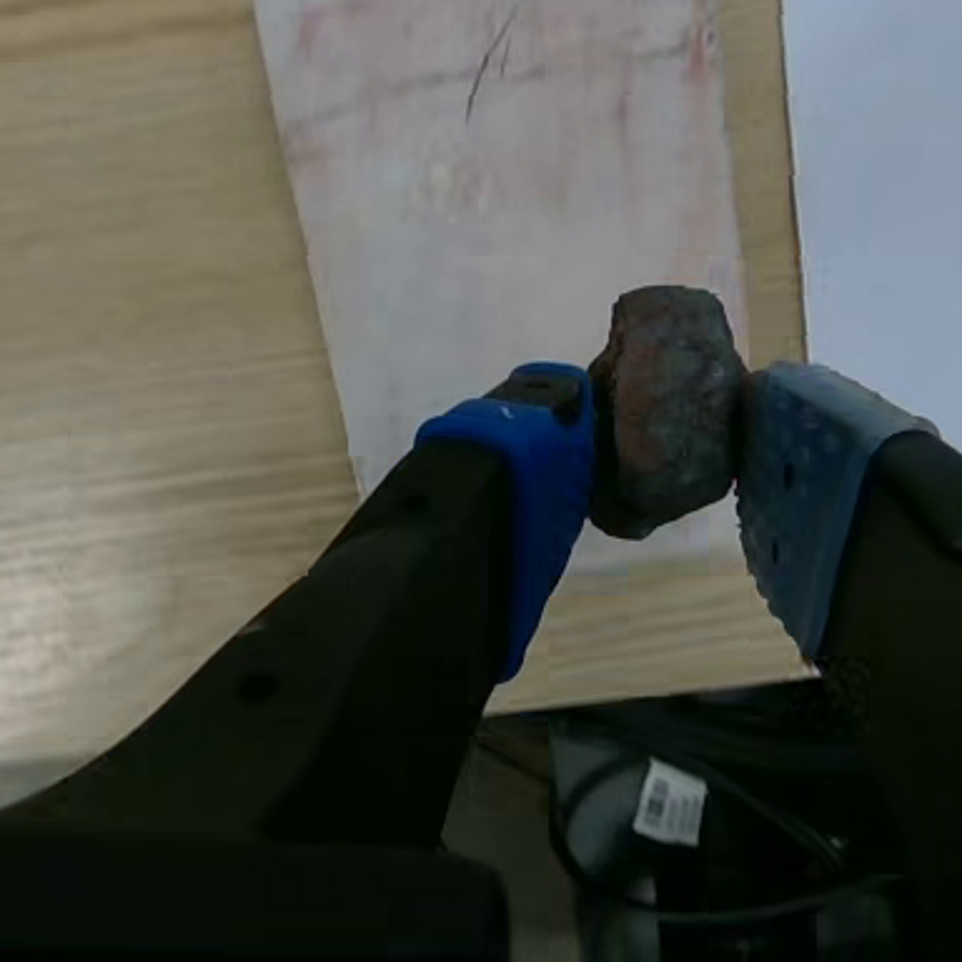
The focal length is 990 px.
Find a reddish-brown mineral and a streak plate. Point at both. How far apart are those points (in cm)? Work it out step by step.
Reddish-brown mineral: pixel (672, 404), depth ≈ 13.4 cm
Streak plate: pixel (502, 151), depth ≈ 14.5 cm
Difference across the image ≈ 4.4 cm
Depth difference = 14.5 - 13.4 = 1.1 cm
Total distance = sqrt(difference across the image^2 + depth difference^2) = sqrt(4.4^2 + 1.1^2) = 4.5 cm
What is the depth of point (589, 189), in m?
0.15
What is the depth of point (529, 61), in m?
0.14
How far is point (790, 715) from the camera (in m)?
0.35
